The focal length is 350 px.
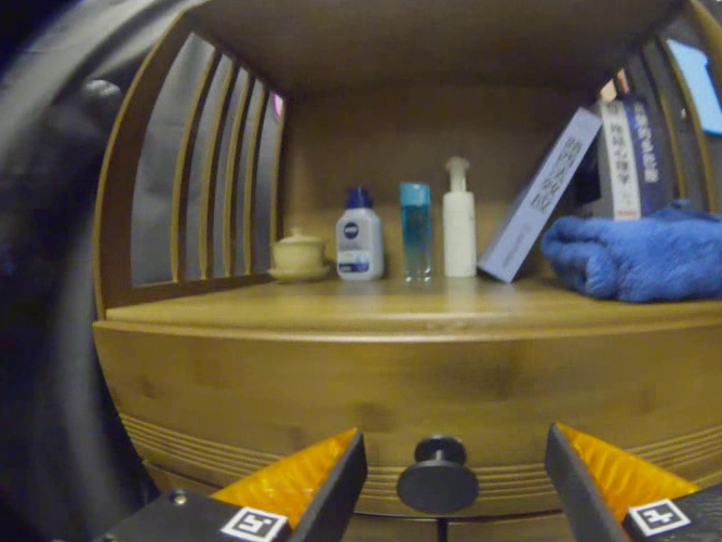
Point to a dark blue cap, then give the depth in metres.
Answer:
(358, 199), 0.458 metres

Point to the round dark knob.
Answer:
[437,476]

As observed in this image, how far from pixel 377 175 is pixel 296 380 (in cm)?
43.2

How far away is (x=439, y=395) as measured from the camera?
157 millimetres

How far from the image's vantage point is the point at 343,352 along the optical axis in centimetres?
16.8

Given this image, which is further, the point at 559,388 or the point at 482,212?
the point at 482,212

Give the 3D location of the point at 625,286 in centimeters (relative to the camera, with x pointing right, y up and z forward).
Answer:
(15.0, -0.7, 16.2)

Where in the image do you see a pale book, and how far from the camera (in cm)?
(540,195), 32.0 cm

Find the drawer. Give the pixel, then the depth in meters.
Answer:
(449, 390), 0.156 meters

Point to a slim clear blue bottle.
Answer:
(415, 229)

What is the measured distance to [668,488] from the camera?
0.179ft

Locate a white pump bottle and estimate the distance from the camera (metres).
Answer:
[459,219], 0.452 metres

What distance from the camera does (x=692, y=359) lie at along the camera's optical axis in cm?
12.3

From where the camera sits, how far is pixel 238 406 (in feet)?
0.61

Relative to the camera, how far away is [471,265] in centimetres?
45.4

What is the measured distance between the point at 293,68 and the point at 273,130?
0.430 feet

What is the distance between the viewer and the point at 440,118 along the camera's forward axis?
1.650 ft

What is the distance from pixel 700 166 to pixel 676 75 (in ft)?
0.47

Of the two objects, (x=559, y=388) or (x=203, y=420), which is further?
(x=203, y=420)

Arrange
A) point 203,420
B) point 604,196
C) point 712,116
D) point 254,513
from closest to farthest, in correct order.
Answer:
point 254,513 < point 203,420 < point 604,196 < point 712,116

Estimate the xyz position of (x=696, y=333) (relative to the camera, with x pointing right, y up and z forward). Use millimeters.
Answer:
(175, -35, 122)

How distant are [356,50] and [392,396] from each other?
0.50 metres

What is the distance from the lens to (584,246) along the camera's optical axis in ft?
0.70
